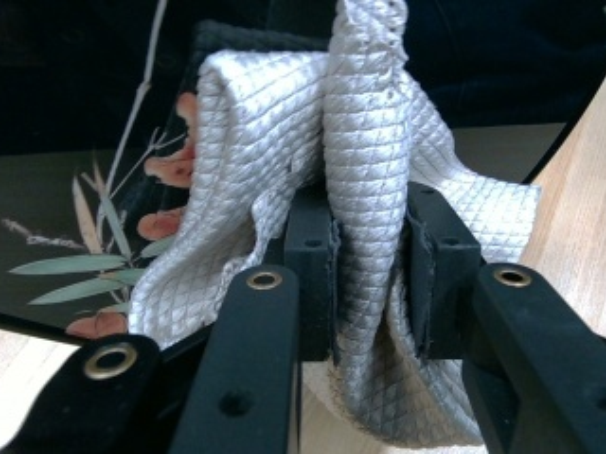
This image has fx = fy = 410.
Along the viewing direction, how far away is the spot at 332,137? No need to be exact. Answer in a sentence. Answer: Seen from the camera, the spot at 332,137 lies at a depth of 9 centimetres.
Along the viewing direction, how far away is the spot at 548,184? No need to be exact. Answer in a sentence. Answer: Seen from the camera, the spot at 548,184 lies at a depth of 18 centimetres.
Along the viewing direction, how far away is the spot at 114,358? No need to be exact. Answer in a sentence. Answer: Seen from the camera, the spot at 114,358 lies at a depth of 6 centimetres.
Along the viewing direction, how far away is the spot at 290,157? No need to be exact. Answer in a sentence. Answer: Seen from the camera, the spot at 290,157 lies at a depth of 10 centimetres.
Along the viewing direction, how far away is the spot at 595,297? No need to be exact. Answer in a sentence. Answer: Seen from the camera, the spot at 595,297 lies at a depth of 15 centimetres.
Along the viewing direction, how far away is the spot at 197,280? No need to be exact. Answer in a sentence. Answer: Seen from the camera, the spot at 197,280 lies at a depth of 11 centimetres.
